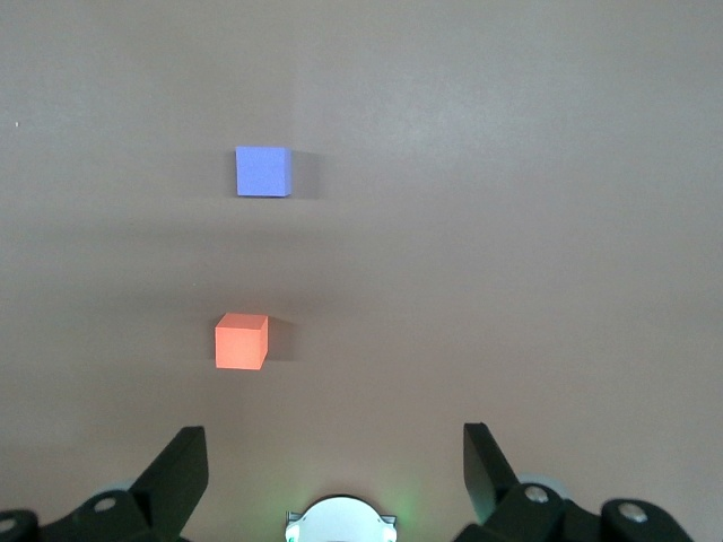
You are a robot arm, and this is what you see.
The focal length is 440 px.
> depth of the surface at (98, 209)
Around 0.613m.
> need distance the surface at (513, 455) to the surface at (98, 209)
My estimate is 0.747m.
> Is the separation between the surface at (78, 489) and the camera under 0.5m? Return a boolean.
False
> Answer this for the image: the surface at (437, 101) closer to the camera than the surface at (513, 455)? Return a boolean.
True
